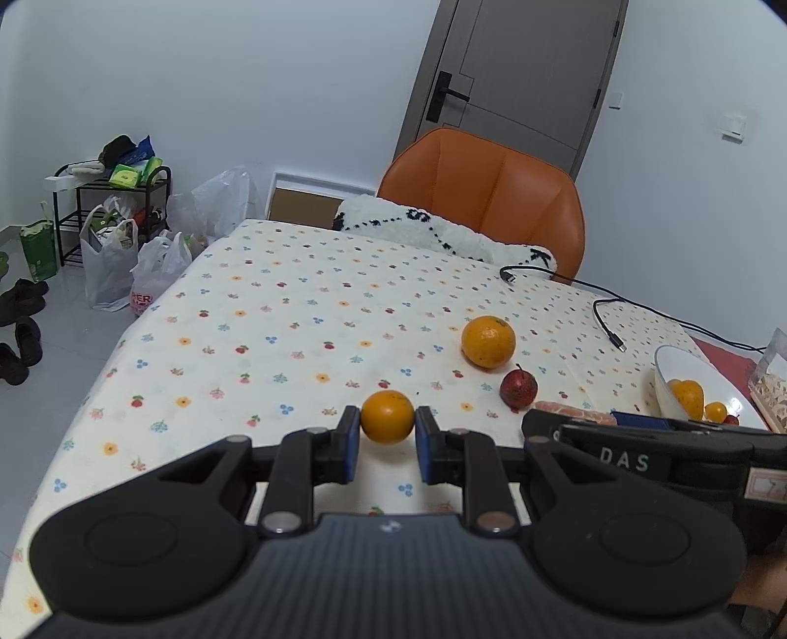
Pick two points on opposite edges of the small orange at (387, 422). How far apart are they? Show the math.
True size ≈ 2.3 cm
Edges: (387, 389), (387, 445)
Size in the image = 445 − 389 = 56 px
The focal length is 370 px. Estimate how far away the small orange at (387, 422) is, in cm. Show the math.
Distance = focal length × true size ÷ size in the image = 370 × 2.3 ÷ 56 = 15.2 cm
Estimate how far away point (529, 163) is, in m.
0.763
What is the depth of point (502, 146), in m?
0.790
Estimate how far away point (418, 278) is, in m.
0.353
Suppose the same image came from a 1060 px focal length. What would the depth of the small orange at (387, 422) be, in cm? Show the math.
Distance = focal length × true size ÷ size in the image = 1060 × 2.3 ÷ 56 = 43.5 cm
